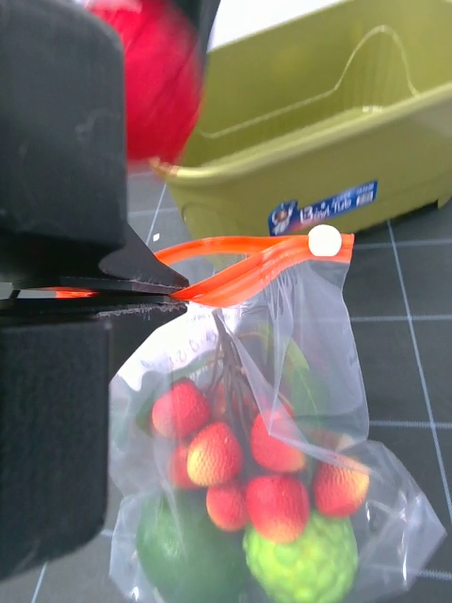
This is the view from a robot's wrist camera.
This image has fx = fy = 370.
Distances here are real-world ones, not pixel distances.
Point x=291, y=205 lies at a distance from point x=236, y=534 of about 285 mm.
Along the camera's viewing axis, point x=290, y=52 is 492 mm out.
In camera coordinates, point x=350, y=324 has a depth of 381 mm.
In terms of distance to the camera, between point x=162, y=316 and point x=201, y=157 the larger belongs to point x=201, y=157.
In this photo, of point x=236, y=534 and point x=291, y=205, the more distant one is point x=291, y=205.
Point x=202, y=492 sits 285 mm from the camera.
